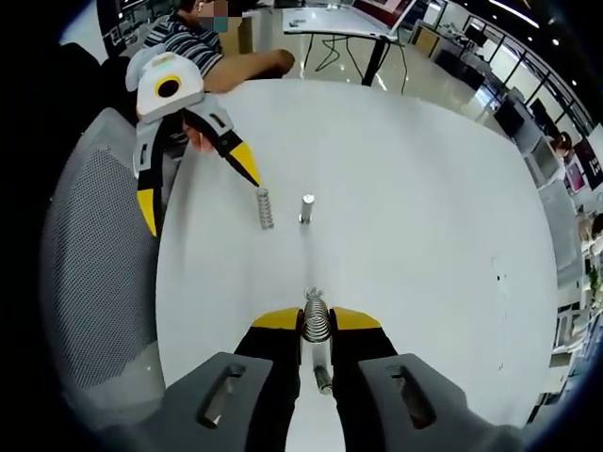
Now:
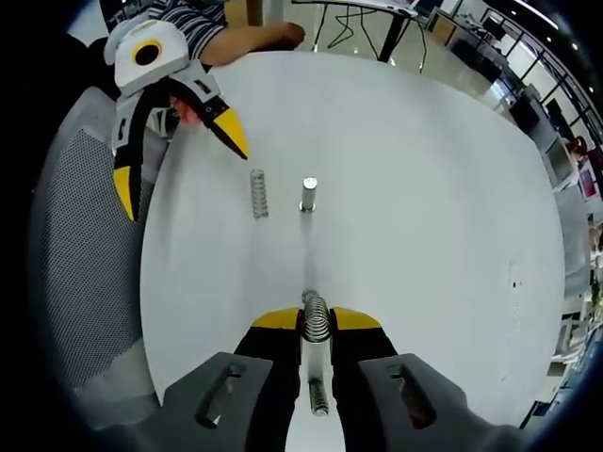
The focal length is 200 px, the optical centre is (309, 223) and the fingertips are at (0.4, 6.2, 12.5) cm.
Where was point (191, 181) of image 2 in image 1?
[202, 199]
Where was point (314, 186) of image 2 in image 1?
[311, 201]
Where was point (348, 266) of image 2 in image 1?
[342, 268]
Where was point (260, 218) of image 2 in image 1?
[266, 230]
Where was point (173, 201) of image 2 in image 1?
[187, 218]
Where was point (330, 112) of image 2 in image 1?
[322, 136]
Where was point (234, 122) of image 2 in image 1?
[247, 155]
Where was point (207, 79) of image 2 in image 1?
[221, 113]
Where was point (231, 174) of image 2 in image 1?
[238, 192]
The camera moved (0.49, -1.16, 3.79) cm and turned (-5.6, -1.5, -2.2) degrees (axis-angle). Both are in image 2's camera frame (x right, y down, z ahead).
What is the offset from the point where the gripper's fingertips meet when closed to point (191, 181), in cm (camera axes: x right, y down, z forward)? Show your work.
Same point in image 1: (202, 199)
Lens distortion: too large to triangulate
Depth ≈ 21.3 cm
Right of the camera ≈ -14.5 cm
Down from the camera ≈ -5.2 cm
From the fingertips = (right, down, depth) - fingertips = (-14.5, -5.2, 21.3) - (0.4, 6.2, 12.5) = (-14.9, -11.4, 8.8) cm
Between the fingers? no
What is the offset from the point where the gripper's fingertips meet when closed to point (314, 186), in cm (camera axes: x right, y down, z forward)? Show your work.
Same point in image 1: (311, 201)
Lens distortion: small
Corrected for the turn = (311, 201) rotated by (5.6, 1.5, 2.2) degrees = (318, 181)
Parallax in y = 181 - 186 = -5 px, too small to triangulate
Depth ≈ 15.5 cm
Right of the camera = (x - centre x) × depth / focal length = (314 - 309) × 15.5 / 200 = 0.4 cm
Down from the camera = (y - centre y) × depth / focal length = (186 - 223) × 15.5 / 200 = -2.9 cm
From the fingertips = (right, down, depth) - fingertips = (0.4, -2.9, 15.5) - (0.4, 6.2, 12.5) = (0.0, -9.1, 3.0) cm
Between the fingers? no
